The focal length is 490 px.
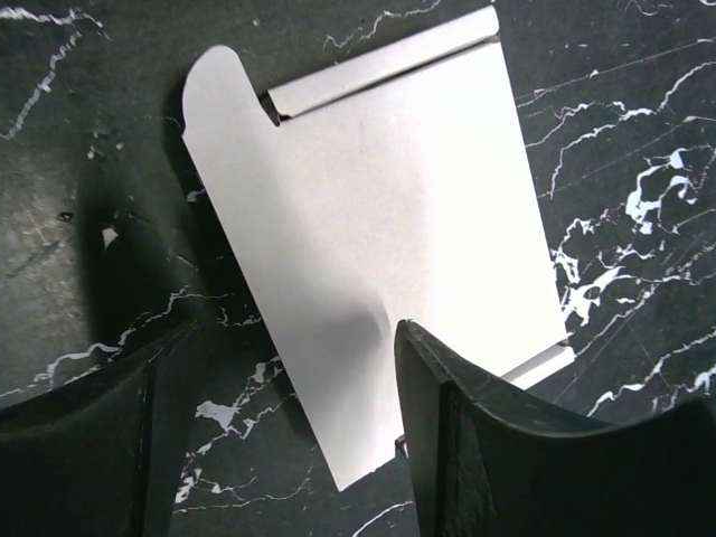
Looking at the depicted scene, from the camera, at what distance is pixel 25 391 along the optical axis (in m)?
0.15

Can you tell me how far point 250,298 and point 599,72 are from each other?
172mm

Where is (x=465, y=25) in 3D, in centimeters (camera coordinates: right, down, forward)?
(3.3, -7.6, 15.4)

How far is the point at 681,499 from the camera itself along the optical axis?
39mm

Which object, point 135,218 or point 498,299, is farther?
point 498,299

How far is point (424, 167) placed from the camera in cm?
15.7

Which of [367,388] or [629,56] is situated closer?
[367,388]

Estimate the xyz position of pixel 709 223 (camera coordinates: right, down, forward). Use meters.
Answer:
(0.177, -0.023, 0.257)

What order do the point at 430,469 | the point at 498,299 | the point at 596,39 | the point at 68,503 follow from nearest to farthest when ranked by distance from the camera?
the point at 68,503
the point at 430,469
the point at 498,299
the point at 596,39

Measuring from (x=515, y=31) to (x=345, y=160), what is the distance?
0.320ft

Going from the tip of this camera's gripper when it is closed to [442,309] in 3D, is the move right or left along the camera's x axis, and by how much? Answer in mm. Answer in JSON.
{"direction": "right", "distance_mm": 48}

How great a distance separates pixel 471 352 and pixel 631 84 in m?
0.14

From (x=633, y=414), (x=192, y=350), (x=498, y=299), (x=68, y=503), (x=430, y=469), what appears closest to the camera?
(x=68, y=503)

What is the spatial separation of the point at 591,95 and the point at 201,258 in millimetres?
173

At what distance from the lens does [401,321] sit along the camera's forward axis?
0.14m

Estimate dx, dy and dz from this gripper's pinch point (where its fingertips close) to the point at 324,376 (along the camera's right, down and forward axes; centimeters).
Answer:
(0.8, 1.6, 0.8)

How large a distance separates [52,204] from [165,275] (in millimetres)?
40

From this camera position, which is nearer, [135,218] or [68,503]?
[68,503]

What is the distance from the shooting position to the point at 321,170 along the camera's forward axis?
143 millimetres

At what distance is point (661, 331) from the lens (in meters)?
0.26

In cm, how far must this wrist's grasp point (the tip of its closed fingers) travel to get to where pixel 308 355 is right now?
1.0

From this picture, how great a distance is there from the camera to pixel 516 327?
18.5cm

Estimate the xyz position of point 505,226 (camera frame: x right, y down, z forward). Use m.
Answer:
(0.051, -0.015, 0.174)

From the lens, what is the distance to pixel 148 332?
15.8 centimetres

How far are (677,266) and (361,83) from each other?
0.658 ft

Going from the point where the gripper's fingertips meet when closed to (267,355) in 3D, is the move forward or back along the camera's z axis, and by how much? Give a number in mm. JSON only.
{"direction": "forward", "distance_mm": 28}

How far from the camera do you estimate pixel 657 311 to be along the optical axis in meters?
0.25
